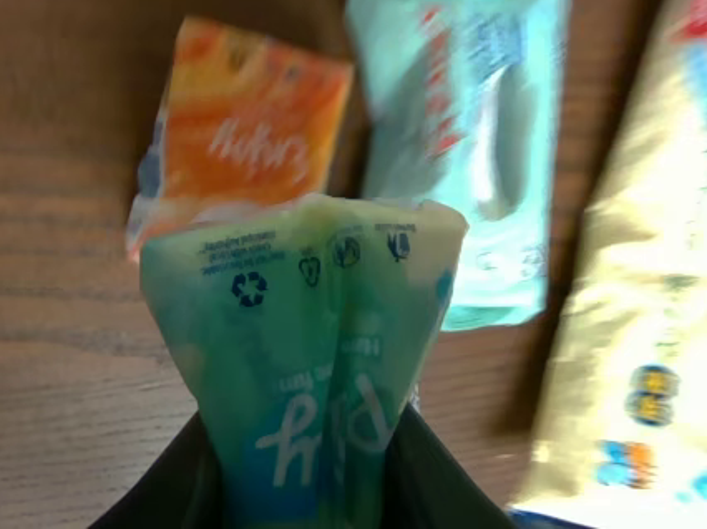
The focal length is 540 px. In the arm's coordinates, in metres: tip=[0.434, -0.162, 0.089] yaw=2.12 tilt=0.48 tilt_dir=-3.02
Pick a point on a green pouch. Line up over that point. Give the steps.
Green pouch: at (301, 330)
Spot straight below the gripper: (291, 422)
Error right in the image: about -0.004 m
Error up in the image: about 0.021 m
Image right, in the arm's axes = (cos(yaw), sin(yaw)) = (cos(2.12), sin(2.12)) = (-0.522, 0.853)
Image up, in the arm's axes = (-sin(yaw), cos(yaw)) = (-0.853, -0.522)
Move = error right * image right + error up * image up = -0.004 * (-0.522, 0.853) + 0.021 * (-0.853, -0.522) = (-0.016, -0.014) m
Goal = tip + move = (0.434, -0.162) + (-0.016, -0.014) = (0.418, -0.176) m
Length of the move = sqrt((-0.016)^2 + (-0.014)^2) = 0.021 m
Lined up to begin with (within 0.02 m)? 0.021 >= 0.02, so no
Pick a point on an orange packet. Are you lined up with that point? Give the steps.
Orange packet: at (248, 141)
Spot straight below the gripper: (291, 422)
Error right in the image: about -0.001 m
Error up in the image: about 0.057 m
Image right, in the arm's axes = (cos(yaw), sin(yaw)) = (cos(2.12), sin(2.12)) = (-0.522, 0.853)
Image up, in the arm's axes = (-sin(yaw), cos(yaw)) = (-0.853, -0.522)
Move = error right * image right + error up * image up = -0.001 * (-0.522, 0.853) + 0.057 * (-0.853, -0.522) = (-0.048, -0.031) m
Goal = tip + move = (0.434, -0.162) + (-0.048, -0.031) = (0.386, -0.193) m
Length of the move = sqrt((-0.048)^2 + (-0.031)^2) = 0.057 m
Lined up (within 0.02 m)? 0.057 >= 0.02, so no
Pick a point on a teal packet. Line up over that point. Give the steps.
Teal packet: at (475, 115)
Spot straight below the gripper: (291, 422)
Error right in the image: about 0.062 m
Error up in the image: about 0.065 m
Image right, in the arm's axes = (cos(yaw), sin(yaw)) = (cos(2.12), sin(2.12)) = (-0.522, 0.853)
Image up, in the arm's axes = (-sin(yaw), cos(yaw)) = (-0.853, -0.522)
Move = error right * image right + error up * image up = 0.062 * (-0.522, 0.853) + 0.065 * (-0.853, -0.522) = (-0.088, 0.019) m
Goal = tip + move = (0.434, -0.162) + (-0.088, 0.019) = (0.346, -0.143) m
Length of the move = sqrt((-0.088)^2 + 0.019^2) = 0.090 m
Lined up to begin with (within 0.02 m)? 0.090 >= 0.02, so no
